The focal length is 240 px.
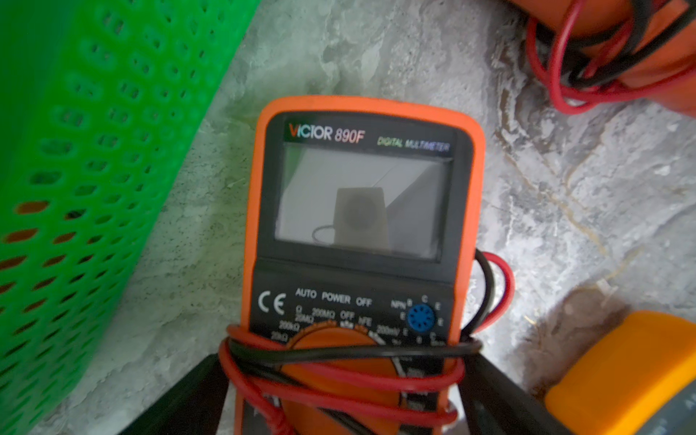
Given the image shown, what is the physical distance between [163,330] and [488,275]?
6.34 inches

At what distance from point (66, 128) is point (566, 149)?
18.7 centimetres

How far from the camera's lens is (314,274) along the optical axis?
8.2 centimetres

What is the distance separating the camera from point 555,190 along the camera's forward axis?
0.385ft

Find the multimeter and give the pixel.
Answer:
(361, 211)

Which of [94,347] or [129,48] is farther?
[94,347]

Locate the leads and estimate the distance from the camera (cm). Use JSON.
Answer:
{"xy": [510, 287], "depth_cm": 11.2}

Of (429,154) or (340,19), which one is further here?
(340,19)

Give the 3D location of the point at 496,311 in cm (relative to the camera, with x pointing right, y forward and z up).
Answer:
(7.2, 11.3, -3.9)

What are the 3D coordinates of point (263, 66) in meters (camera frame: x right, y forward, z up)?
(-0.037, 0.115, 0.069)

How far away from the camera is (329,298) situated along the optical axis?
8.2 centimetres

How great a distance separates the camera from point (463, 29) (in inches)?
4.45

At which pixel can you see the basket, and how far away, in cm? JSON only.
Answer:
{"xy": [95, 151], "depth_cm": 7.4}

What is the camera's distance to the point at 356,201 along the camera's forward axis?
0.08 metres

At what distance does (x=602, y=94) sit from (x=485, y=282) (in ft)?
0.28

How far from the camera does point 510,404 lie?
0.07 meters

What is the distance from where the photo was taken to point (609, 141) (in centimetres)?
11.5

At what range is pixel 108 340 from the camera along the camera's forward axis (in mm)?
126

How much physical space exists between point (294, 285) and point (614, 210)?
0.505 feet
